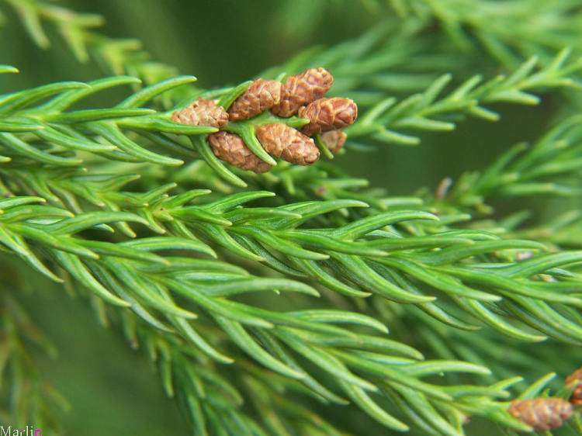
- the cluster of cones located at 277,133 distance from lens: 7.7 cm.
- the immature cone located at 288,143 camera depth: 7.6 cm.
- length of the cluster of cones located at 277,133: 1.6 cm.
